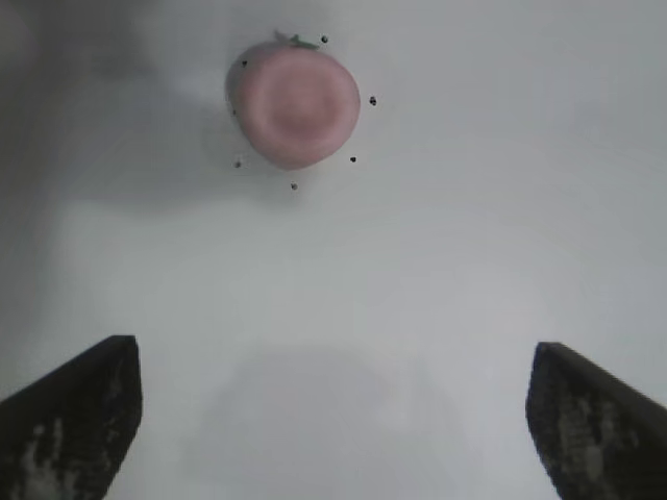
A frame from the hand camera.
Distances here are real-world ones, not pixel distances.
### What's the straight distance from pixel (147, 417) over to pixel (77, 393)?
Measured point to point, pixel (147, 417) and pixel (77, 393) are 0.205 m apart.

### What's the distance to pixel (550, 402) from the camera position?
Along the camera's viewing axis, pixel (550, 402) is 0.112 m out.

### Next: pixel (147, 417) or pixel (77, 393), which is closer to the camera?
Of pixel (147, 417) and pixel (77, 393), the shallower in depth is pixel (77, 393).

